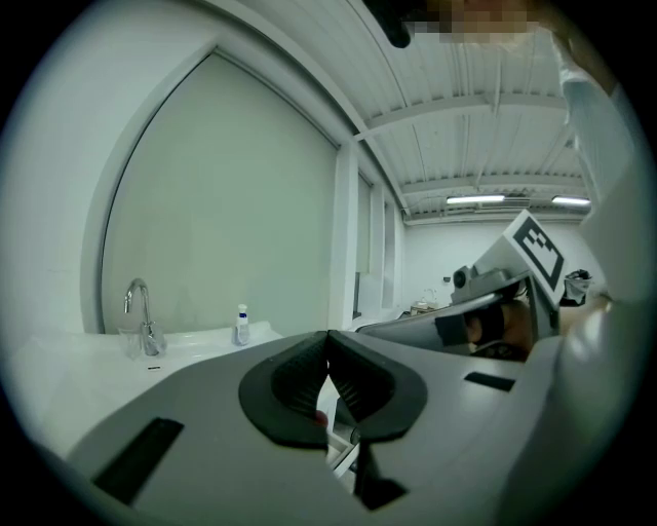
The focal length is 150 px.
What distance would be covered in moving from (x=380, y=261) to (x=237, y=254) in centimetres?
181.0

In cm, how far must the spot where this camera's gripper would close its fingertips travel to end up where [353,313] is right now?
208.1

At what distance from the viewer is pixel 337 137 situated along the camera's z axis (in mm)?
1404

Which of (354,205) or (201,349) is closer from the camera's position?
(201,349)

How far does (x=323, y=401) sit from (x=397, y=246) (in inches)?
117.57

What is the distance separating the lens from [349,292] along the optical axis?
1.371 meters

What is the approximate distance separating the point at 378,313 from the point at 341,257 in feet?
3.849

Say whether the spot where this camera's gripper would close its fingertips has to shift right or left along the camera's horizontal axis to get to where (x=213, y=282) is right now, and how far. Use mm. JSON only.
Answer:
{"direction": "left", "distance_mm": 539}

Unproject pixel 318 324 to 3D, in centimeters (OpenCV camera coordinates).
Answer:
(-6.6, 54.9, 125.3)

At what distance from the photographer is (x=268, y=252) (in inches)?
34.85

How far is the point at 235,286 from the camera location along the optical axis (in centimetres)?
72.1

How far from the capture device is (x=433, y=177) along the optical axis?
7.192 feet

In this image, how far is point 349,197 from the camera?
4.580 ft

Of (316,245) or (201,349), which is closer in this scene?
(201,349)

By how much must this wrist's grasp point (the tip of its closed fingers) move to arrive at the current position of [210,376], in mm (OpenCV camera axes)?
(-62, 1, -59)

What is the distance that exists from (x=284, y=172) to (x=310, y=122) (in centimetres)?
70.7

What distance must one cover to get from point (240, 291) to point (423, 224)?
4035 mm

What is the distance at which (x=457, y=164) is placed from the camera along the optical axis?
5.722 feet

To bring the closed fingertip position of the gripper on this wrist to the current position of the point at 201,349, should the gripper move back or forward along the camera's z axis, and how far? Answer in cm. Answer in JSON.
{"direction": "forward", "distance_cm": 30.2}

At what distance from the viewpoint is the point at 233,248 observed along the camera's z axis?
2.346ft

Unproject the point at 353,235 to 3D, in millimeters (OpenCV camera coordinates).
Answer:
(256, -225, 1435)

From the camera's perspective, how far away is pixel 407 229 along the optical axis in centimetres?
359.1

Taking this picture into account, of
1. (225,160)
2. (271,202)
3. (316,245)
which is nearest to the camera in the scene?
(225,160)

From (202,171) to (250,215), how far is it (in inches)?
13.23

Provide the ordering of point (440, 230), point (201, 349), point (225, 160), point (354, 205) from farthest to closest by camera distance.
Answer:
1. point (440, 230)
2. point (354, 205)
3. point (225, 160)
4. point (201, 349)

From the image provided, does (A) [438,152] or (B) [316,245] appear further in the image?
(A) [438,152]

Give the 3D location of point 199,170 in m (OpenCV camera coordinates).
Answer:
(-0.596, -0.421, 0.544)
